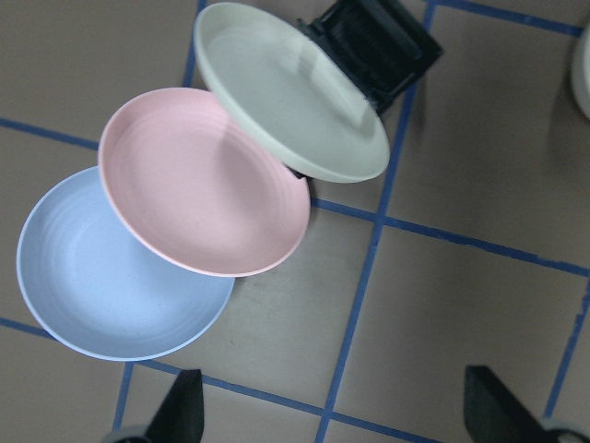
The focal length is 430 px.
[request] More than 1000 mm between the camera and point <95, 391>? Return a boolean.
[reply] False
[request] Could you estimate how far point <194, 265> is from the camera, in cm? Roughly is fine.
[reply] Approximately 36 cm
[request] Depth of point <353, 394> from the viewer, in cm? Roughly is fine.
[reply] Approximately 50 cm
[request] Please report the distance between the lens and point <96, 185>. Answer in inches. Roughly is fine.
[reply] Approximately 17 in
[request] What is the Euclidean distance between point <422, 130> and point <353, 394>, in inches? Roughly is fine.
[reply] Approximately 12 in
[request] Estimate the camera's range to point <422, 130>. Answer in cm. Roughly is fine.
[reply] Approximately 47 cm
